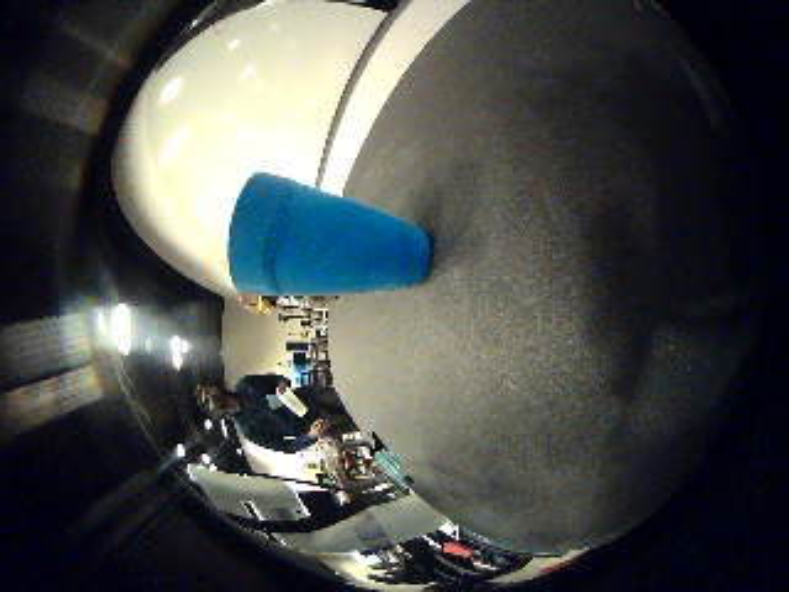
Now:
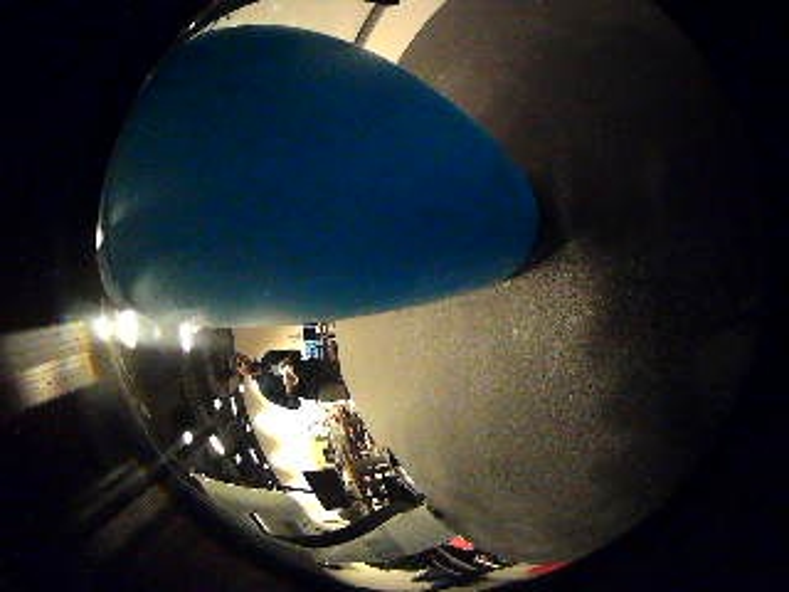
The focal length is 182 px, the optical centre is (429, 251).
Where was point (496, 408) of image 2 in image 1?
[421, 360]
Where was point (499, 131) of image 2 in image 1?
[423, 200]
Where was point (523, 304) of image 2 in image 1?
[426, 296]
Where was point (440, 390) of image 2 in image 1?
[396, 360]
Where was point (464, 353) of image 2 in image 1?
[406, 330]
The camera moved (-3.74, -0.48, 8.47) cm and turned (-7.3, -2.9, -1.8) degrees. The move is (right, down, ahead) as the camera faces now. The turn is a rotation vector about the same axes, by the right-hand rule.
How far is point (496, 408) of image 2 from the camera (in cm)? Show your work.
Match in image 1: (421, 360)
Lens distortion: too large to triangulate
Depth ≈ 7.2 cm
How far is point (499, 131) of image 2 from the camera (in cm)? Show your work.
Match in image 1: (423, 200)
Lens distortion: too large to triangulate
Depth ≈ 9.4 cm
